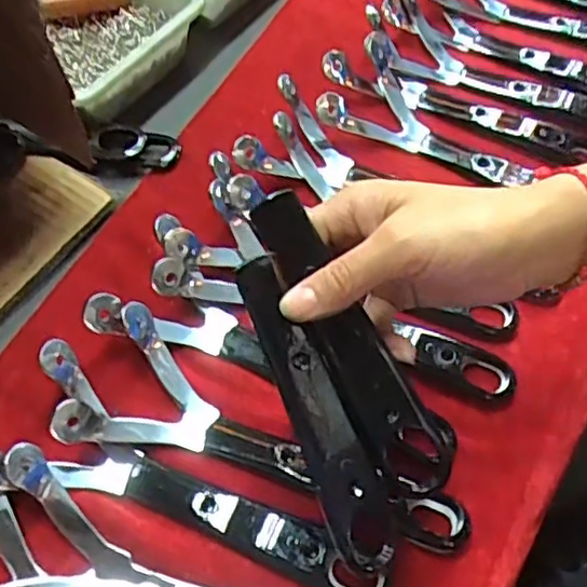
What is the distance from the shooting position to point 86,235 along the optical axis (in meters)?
0.472

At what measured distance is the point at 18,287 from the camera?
0.448 m

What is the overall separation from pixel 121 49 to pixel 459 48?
27.7cm

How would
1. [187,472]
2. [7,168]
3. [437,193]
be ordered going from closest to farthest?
1. [437,193]
2. [187,472]
3. [7,168]

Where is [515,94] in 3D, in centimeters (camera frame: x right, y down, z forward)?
(17.4, -15.6, 53.5)

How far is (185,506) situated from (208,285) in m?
0.136

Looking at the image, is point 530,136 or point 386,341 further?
point 530,136

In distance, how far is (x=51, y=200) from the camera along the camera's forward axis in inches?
18.97

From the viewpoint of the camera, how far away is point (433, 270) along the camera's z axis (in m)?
0.280

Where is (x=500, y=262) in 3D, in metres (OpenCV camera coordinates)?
(0.087, -0.013, 0.287)

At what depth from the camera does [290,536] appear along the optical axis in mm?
354

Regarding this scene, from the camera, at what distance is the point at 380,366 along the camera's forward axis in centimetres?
30.2

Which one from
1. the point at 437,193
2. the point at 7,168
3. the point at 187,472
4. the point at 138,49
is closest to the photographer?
the point at 437,193

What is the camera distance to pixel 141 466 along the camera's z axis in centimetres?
38.4

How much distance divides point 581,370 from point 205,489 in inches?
9.57

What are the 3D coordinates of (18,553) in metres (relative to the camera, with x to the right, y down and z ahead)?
(-0.142, 0.134, 0.356)

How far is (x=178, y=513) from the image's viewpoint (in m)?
0.374

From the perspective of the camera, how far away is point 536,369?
421 mm

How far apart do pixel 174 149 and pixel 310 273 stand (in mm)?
248

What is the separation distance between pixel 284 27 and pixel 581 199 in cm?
37.2

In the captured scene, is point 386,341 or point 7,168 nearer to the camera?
point 386,341

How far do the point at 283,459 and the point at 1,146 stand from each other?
308mm

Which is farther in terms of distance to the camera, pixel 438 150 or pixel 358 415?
pixel 438 150
